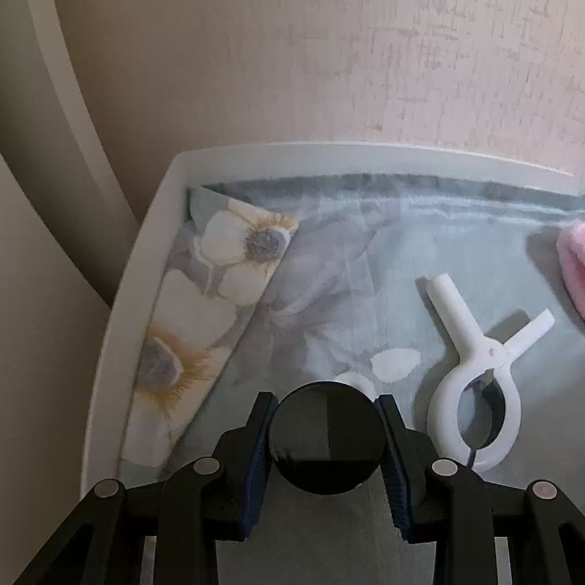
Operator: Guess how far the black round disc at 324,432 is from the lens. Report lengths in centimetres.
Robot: Looks like 9.7 centimetres.
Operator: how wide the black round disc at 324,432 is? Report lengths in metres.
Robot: Best guess: 0.034 metres.
